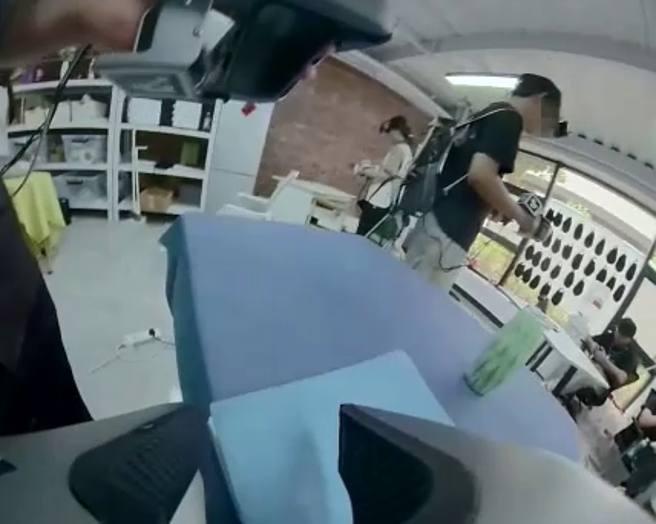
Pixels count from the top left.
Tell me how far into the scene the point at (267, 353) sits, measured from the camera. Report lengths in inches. Maybe 8.7 inches.
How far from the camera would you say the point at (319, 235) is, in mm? Maybe 669 millimeters.
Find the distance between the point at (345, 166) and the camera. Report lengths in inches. About 152.3 inches.
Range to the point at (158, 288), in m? 1.365 meters.
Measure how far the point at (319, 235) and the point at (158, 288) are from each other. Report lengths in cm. That's roughly 139.2 centimeters.
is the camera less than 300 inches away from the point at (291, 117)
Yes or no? Yes.
